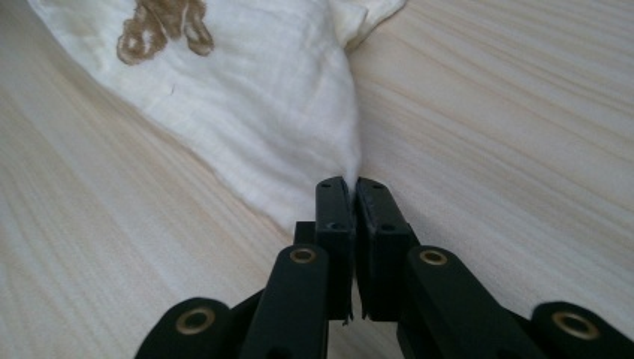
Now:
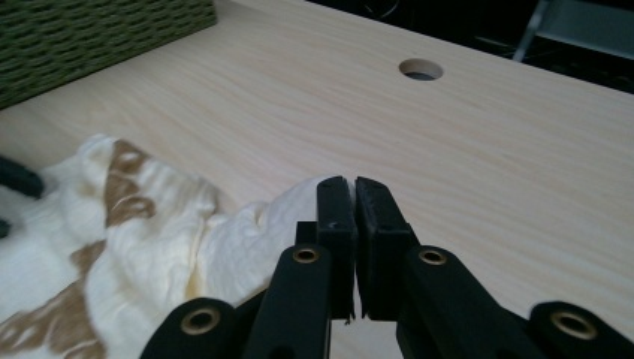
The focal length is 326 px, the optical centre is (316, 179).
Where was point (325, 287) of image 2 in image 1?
on the gripper
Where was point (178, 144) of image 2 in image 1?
out of view
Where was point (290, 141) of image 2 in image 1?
out of view
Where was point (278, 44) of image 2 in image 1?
out of view
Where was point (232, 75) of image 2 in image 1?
out of view
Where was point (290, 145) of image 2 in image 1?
out of view
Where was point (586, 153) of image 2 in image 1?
out of view
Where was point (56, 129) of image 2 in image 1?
out of view
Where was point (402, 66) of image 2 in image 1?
out of view
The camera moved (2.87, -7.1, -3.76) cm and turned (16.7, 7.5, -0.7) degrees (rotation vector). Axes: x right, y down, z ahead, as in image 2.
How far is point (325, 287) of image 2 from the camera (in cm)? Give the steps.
Same point in image 1: it moves with the camera, so can't triangulate
Estimated depth ≈ 6.0 cm
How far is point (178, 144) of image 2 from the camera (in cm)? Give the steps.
Same point in image 1: out of view, so can't triangulate
Estimated depth ≈ 28.3 cm
